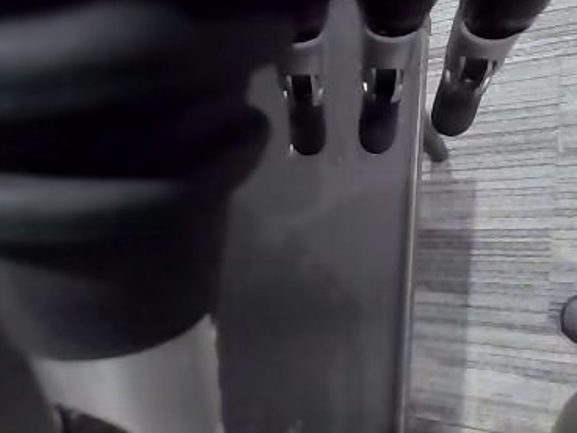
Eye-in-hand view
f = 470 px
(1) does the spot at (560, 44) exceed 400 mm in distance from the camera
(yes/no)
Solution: Yes
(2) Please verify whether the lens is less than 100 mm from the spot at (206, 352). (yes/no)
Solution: Yes
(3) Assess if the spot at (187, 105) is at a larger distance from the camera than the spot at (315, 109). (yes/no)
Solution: No
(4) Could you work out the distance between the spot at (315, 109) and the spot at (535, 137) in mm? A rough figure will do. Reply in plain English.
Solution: Close to 531 mm.
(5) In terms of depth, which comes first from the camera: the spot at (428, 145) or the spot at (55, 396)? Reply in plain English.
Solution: The spot at (55, 396) is nearer the lens.
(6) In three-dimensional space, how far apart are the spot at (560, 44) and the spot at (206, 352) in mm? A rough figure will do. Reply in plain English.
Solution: Best guess: 671 mm.
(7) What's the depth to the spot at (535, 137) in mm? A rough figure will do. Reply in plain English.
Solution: Estimated at 592 mm.
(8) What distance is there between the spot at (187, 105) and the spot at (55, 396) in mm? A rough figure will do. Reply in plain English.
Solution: That's roughly 44 mm.
